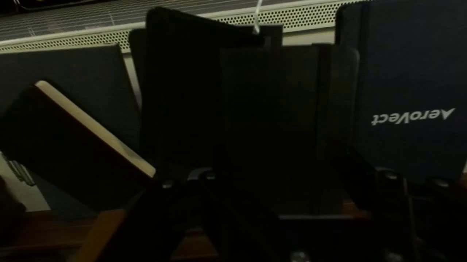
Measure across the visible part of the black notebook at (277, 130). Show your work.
Real size ≈ 6.4 cm
Edges: (224, 132), (351, 128)
Apparent size = √((351 - 224)² + (132 - 128)²) = 127 px
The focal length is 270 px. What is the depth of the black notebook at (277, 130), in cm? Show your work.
Distance = focal length · real size / apparent size = 270 · 6.4 / 127 = 13.6 cm
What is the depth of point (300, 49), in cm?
12.2
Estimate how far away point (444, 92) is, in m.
0.245
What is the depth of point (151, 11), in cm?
20.4
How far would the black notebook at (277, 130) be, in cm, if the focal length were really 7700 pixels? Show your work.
Distance = focal length · real size / apparent size = 7700 · 6.4 / 127 = 388.0 cm
